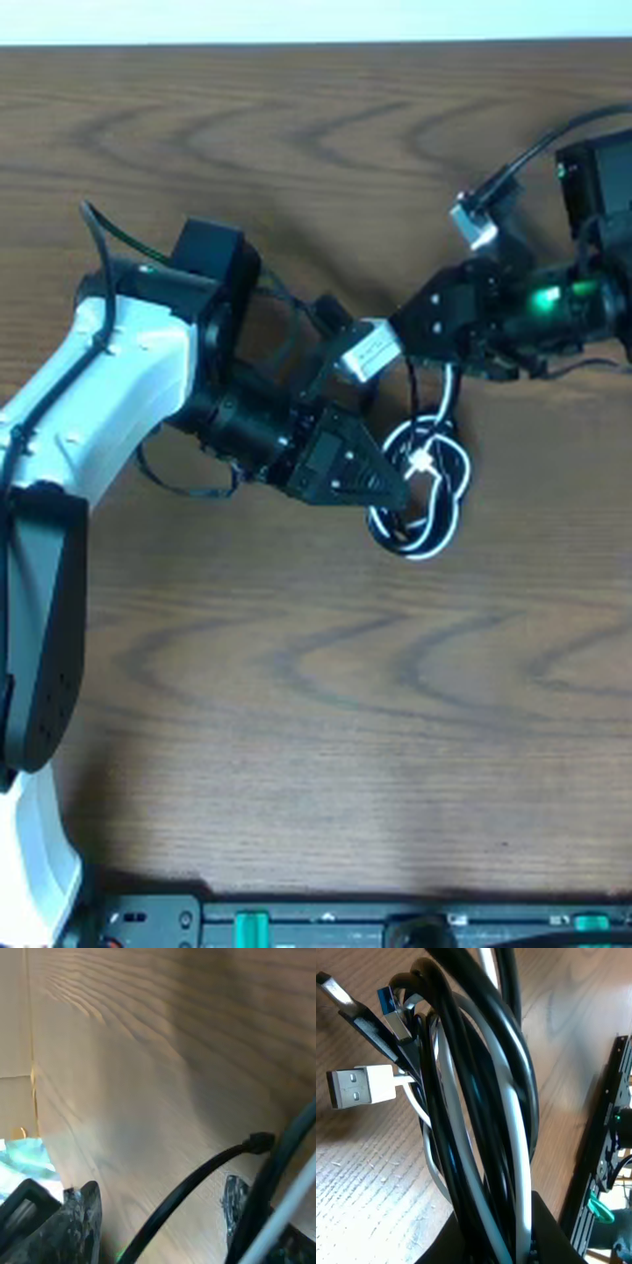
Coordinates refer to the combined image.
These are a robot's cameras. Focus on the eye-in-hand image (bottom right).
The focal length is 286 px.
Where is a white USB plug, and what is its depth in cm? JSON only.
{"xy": [361, 1087], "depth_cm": 12.2}
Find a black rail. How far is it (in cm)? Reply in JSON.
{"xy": [606, 1123], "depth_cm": 42.8}
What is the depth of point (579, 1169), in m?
0.40
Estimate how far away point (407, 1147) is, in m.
0.19
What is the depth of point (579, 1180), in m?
0.39
